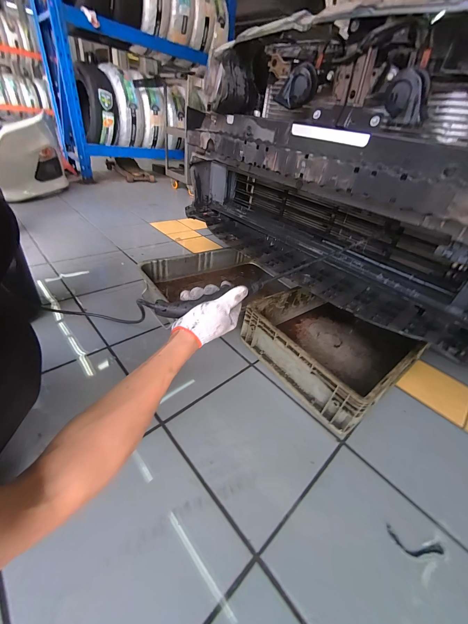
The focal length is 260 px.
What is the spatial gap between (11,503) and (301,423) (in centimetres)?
57.6

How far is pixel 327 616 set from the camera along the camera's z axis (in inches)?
15.13

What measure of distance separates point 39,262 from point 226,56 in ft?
3.36

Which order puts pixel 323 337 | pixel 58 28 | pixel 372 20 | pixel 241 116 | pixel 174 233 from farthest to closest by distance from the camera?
1. pixel 58 28
2. pixel 174 233
3. pixel 323 337
4. pixel 241 116
5. pixel 372 20

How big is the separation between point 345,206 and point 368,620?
0.81m

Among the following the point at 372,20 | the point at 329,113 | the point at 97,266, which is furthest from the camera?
the point at 97,266

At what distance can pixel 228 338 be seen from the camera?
0.87 m

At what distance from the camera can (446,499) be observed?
0.54 m

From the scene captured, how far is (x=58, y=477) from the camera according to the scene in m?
0.29

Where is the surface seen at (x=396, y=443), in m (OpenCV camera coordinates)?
(0.412, 0.333, 0.648)

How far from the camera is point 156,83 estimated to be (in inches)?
80.62

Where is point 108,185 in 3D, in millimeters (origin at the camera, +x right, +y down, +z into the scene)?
(-1091, -1097, 2229)

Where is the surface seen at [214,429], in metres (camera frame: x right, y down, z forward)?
(-0.049, 0.289, 0.631)

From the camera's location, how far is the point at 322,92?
668mm

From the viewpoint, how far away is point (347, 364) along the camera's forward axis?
821 millimetres

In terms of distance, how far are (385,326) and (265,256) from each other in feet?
1.28

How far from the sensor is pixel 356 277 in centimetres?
69.6

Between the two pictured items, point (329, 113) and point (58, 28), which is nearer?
point (329, 113)

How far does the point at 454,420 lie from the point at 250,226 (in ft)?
2.82

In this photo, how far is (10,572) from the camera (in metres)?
0.41

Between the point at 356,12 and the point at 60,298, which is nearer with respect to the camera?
the point at 356,12

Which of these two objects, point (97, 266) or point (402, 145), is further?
point (97, 266)

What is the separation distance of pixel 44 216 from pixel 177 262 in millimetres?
1010
